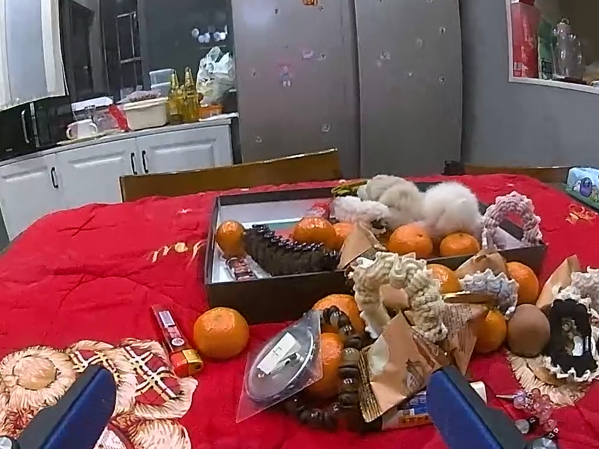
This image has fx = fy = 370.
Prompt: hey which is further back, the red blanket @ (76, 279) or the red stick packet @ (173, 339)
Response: The red blanket is the more distant one.

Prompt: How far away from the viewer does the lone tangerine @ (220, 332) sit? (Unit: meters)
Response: Its depth is about 0.240 m.

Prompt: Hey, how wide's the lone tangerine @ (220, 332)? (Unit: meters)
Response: I'd put it at 0.038 m.

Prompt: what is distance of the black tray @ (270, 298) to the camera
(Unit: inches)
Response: It's roughly 10.5 in from the lens.

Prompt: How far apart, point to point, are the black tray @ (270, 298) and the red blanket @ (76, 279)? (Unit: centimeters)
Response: ~22.2 cm

